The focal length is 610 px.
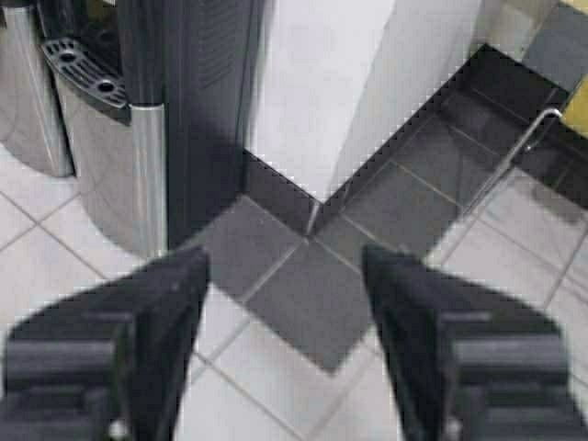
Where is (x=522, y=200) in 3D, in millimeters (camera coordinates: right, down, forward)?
(667, -112, 1755)

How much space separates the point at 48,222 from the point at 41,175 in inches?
5.81

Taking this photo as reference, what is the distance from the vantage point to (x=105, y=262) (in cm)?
145.1

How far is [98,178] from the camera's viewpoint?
1.303 meters

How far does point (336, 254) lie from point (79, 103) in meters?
0.725

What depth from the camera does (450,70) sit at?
172.6cm

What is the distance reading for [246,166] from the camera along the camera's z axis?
59.94 inches

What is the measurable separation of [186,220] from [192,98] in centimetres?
38.4

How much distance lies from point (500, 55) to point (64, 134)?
1299 millimetres

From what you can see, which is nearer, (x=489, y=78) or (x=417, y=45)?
(x=417, y=45)

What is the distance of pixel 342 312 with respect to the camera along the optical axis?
146.2cm

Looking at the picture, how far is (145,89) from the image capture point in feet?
3.371

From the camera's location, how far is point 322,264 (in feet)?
5.023

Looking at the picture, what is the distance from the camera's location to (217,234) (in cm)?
153.4

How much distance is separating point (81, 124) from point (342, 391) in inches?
31.06

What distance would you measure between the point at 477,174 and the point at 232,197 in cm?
73.5

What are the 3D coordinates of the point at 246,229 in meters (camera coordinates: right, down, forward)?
(-0.114, -0.026, 1.555)

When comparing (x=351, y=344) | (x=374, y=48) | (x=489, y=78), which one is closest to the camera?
(x=374, y=48)

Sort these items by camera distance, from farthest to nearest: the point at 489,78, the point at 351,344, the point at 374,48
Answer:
the point at 489,78 → the point at 351,344 → the point at 374,48

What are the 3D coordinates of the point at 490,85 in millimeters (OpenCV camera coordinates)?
(642, -497, 1964)

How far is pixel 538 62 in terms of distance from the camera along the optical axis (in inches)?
71.49

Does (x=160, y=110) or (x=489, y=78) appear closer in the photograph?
(x=160, y=110)
